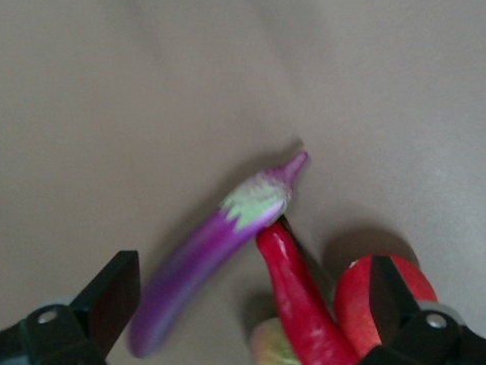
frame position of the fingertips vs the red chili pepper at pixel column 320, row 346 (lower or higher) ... higher
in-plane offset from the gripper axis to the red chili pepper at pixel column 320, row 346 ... right 4 cm / down 10 cm
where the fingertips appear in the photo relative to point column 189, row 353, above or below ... above
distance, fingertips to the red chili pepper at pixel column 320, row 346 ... 15 cm
